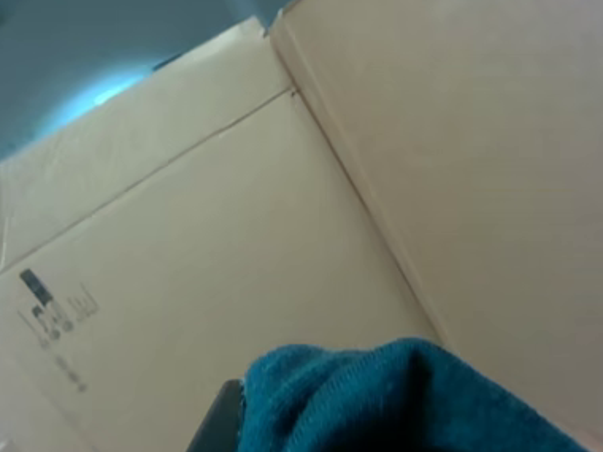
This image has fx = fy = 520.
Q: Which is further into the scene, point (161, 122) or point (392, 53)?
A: point (161, 122)
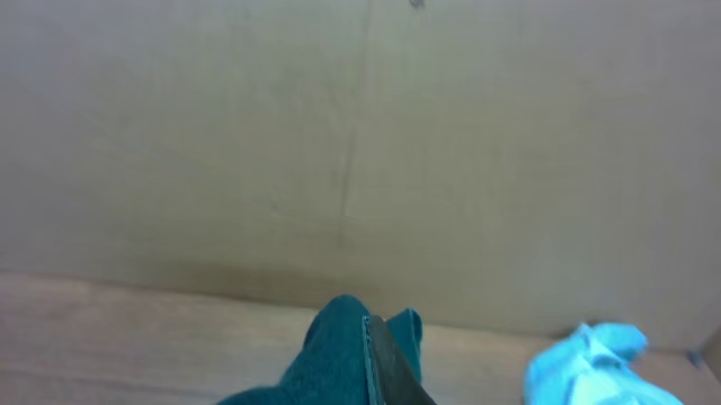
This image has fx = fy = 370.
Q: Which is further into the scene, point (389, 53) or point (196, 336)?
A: point (196, 336)
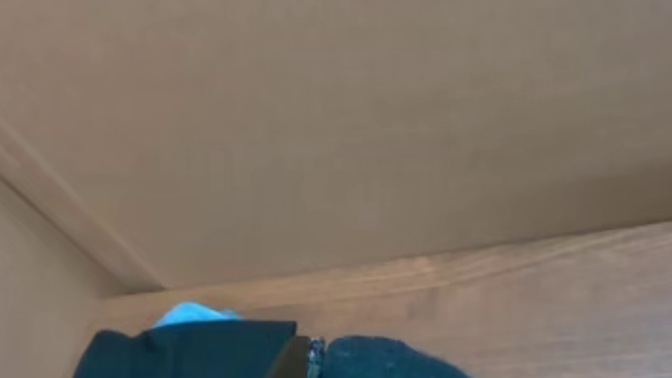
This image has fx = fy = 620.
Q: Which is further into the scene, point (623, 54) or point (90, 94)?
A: point (90, 94)
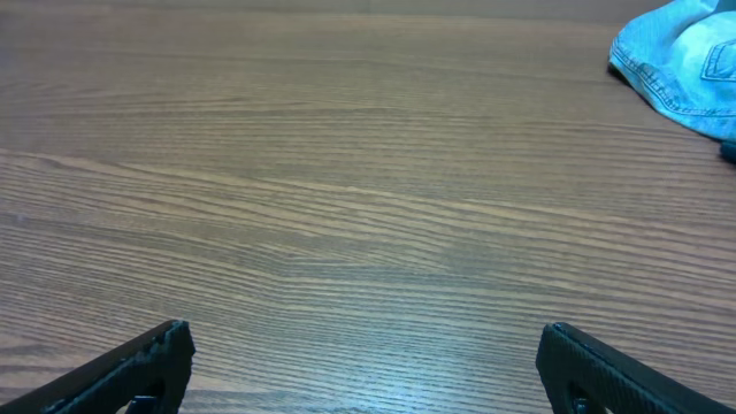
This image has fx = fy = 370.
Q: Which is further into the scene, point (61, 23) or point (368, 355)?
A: point (61, 23)
